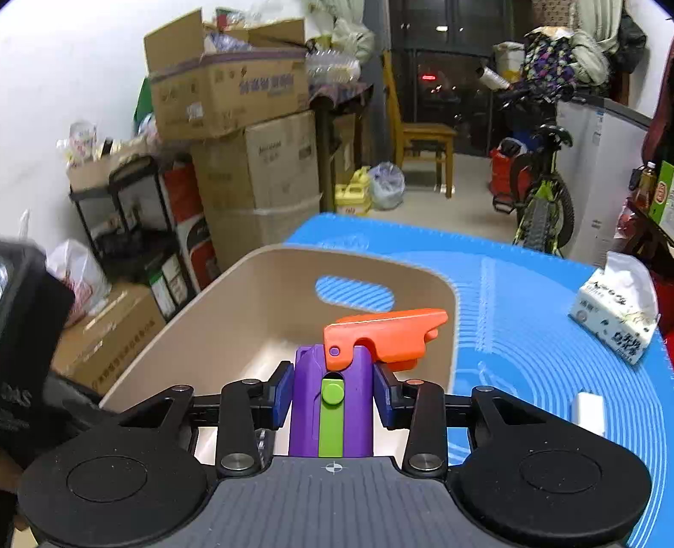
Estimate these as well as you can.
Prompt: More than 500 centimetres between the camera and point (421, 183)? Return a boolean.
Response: False

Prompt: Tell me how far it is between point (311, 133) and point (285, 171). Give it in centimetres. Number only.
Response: 21

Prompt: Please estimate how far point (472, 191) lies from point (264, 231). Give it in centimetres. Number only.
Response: 163

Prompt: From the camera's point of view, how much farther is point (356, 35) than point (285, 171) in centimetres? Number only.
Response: 36

